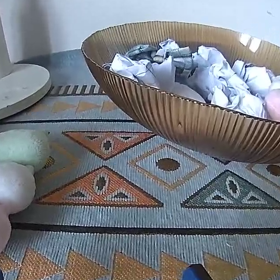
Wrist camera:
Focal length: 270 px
Which one is closer to the lens, point 104,118 or the patterned mat located at 132,218, in this image?
Looks like the patterned mat located at 132,218.
depth of point 74,117
Report lengths in m.
About 0.269 meters.
Which lies at a shorter distance from the camera: the brown ribbed bowl located at 212,129 or point 97,268?
Point 97,268 is closest.
